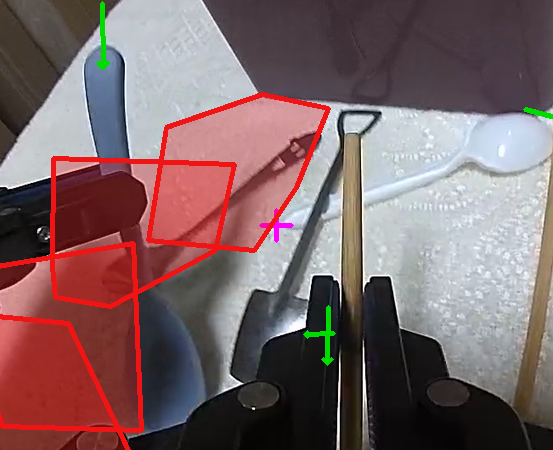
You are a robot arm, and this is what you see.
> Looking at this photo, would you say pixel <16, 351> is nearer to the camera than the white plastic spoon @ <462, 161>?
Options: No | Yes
No
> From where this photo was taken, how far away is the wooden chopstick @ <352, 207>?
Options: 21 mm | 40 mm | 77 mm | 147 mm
147 mm
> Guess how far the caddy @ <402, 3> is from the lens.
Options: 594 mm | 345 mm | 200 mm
200 mm
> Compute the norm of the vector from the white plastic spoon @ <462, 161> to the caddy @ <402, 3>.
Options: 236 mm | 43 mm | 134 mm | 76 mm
76 mm
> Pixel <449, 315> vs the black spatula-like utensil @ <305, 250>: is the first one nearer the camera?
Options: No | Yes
Yes
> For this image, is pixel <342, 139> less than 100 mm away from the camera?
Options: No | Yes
No
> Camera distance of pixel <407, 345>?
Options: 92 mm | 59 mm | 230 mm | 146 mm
92 mm
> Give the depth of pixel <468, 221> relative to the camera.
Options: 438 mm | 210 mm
210 mm
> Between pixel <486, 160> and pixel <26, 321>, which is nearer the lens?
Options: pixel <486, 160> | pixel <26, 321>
pixel <486, 160>
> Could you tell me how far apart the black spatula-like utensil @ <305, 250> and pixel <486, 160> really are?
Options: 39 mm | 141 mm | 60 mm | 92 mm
92 mm
